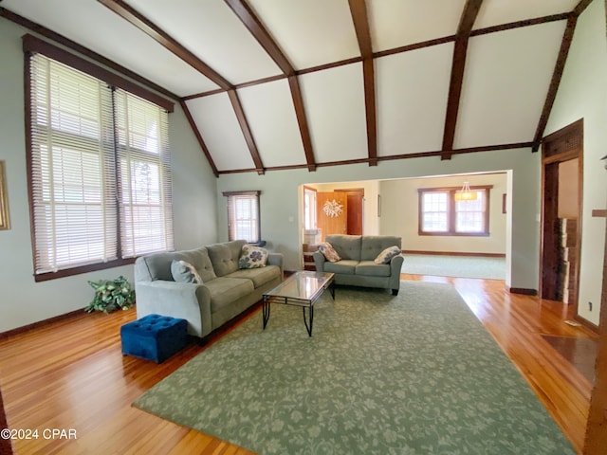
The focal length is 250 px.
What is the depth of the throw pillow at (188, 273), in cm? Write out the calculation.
Edge pixels: (171, 272), (200, 276)
Physical span ≈ 34.9 cm
Apparent span = √((200 - 171)² + (276 - 272)²) = 29 px
Distance from the camera = focal length · physical span / apparent span = 250 · 34.9 / 29 = 300.9 cm
